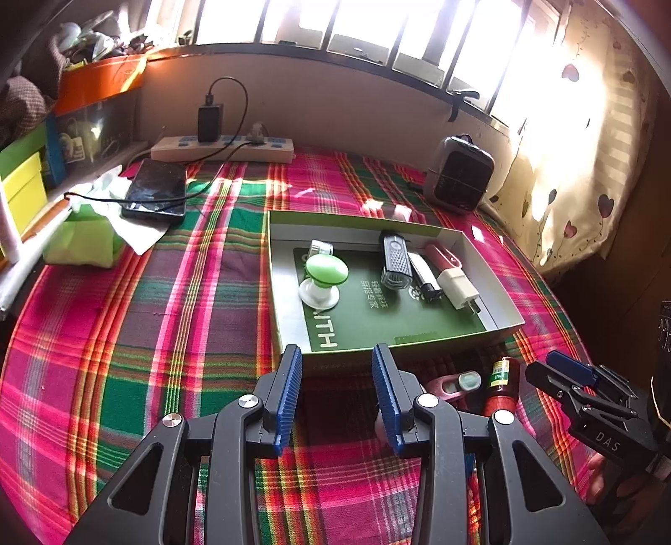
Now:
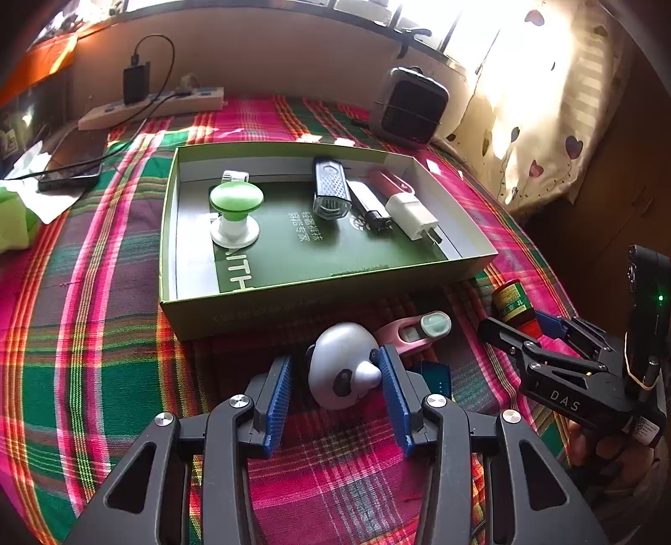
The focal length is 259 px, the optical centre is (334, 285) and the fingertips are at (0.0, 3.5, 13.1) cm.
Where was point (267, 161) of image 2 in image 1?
[342, 231]
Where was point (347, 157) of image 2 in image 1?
[408, 231]
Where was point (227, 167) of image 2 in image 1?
[311, 235]
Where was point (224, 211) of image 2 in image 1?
[319, 281]
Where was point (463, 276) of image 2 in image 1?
[495, 341]
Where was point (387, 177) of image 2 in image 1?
[440, 251]
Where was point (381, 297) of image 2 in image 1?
[429, 358]
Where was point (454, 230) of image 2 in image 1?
[491, 301]
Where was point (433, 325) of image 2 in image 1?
[467, 382]
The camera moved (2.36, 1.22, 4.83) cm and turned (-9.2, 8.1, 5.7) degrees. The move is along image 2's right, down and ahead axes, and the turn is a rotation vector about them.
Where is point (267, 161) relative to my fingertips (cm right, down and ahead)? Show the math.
In image 1: (342, 231)
Lens distortion: too large to triangulate
Depth by eye ~ 20.1 cm
Right of the camera ~ -5.8 cm
Down from the camera ~ -10.7 cm
Offset = (right, down, depth) - fingertips = (-5.8, -10.7, 20.1) - (0.0, 3.5, 13.1) = (-5.8, -14.2, 7.0) cm
Would closing now pinch that exact spot? no
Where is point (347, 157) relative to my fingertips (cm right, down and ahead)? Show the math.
In image 1: (408, 231)
Lens distortion: too large to triangulate
Depth by eye ~ 23.2 cm
Right of the camera ~ 1.3 cm
Down from the camera ~ -12.5 cm
Offset = (right, down, depth) - fingertips = (1.3, -12.5, 23.2) - (0.0, 3.5, 13.1) = (1.3, -16.0, 10.1) cm
Would closing now pinch that exact spot? no
